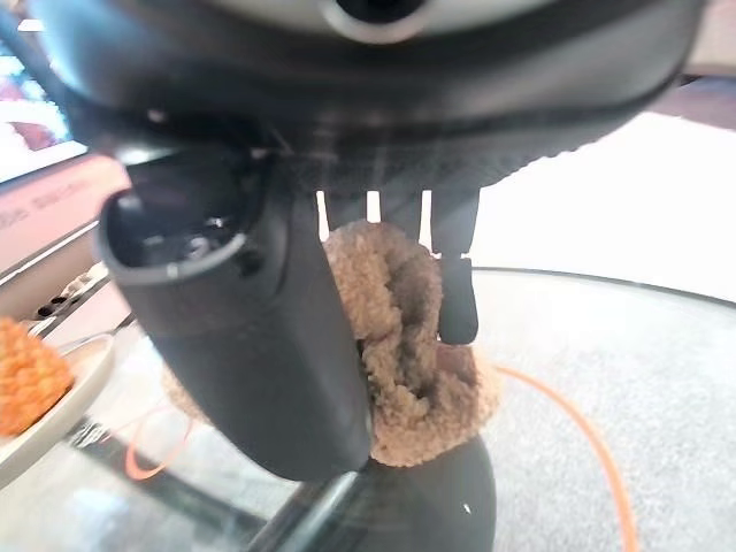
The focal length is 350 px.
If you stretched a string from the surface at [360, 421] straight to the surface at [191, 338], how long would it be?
0.042 m
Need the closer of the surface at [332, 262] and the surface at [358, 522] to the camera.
the surface at [332, 262]
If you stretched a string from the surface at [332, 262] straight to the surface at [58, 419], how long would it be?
0.309 m
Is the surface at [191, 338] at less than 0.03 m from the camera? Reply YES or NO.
NO
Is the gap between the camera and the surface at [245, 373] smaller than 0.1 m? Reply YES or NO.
YES
